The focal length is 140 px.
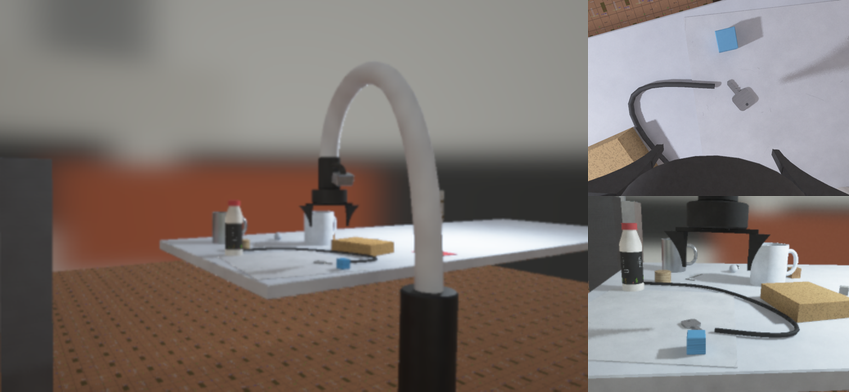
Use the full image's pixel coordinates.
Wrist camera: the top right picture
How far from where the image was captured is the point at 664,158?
211 mm

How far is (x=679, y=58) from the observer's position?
17.9cm

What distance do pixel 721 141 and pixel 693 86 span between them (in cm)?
9.2

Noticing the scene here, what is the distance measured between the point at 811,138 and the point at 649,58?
0.249 m

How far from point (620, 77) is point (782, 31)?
0.215 m

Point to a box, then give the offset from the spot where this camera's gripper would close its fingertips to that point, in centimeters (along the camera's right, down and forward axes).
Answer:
(615, 153), offset (-13.4, 3.0, 6.6)

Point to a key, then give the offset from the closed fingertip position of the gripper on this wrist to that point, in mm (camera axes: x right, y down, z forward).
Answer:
[741,97], offset (31, -43, 69)

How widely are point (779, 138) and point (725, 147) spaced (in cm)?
8.0

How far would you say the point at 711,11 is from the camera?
0.164 metres

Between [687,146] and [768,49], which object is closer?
[768,49]

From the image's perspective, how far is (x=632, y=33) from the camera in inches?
6.79

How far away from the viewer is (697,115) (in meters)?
0.197

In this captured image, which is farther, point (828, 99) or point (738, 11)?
point (828, 99)

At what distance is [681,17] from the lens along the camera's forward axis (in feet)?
0.546

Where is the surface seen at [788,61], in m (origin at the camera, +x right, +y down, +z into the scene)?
(0.088, -0.045, 0.175)

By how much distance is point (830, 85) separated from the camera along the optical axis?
181mm

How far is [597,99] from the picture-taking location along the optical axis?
196mm

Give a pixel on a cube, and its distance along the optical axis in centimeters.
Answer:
[727,39], 15.0 centimeters

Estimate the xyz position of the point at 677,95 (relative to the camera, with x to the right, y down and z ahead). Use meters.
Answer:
(-0.057, -0.004, 0.191)
